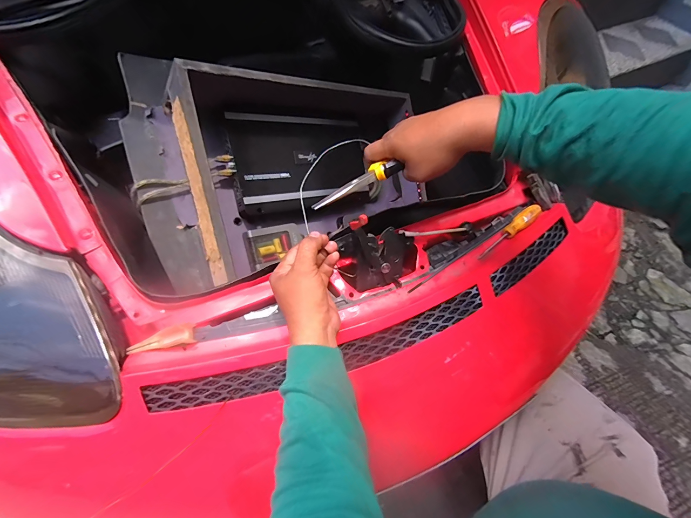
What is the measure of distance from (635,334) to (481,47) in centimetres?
101.3

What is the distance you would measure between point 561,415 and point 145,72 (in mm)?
988

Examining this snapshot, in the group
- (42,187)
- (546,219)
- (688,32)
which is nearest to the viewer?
(42,187)

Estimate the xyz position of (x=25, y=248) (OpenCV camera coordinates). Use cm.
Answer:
(-41.6, -1.4, 40.1)

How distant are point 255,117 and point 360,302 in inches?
18.13

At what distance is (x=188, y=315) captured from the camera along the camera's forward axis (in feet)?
1.433

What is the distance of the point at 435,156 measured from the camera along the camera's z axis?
0.358 metres

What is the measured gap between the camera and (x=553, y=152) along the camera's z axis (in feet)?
0.976

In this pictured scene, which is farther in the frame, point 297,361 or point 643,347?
point 643,347

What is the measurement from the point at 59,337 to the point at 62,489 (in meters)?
0.269

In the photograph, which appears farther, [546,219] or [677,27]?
[677,27]

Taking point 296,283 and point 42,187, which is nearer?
point 296,283

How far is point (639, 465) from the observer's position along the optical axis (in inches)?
19.42

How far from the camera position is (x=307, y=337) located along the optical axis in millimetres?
350

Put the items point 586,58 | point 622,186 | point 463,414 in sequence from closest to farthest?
point 622,186 → point 586,58 → point 463,414

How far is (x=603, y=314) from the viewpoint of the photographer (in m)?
1.042

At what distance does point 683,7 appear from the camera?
1498 millimetres

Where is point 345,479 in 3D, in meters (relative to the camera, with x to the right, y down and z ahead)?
(0.000, 0.208, 0.290)

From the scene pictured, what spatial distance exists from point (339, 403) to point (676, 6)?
2.436 metres

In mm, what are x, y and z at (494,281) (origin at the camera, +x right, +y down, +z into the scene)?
(231, 35, 480)

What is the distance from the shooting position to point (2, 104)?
0.505m

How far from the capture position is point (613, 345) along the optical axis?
98.3 centimetres

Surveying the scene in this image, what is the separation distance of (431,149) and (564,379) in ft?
1.874
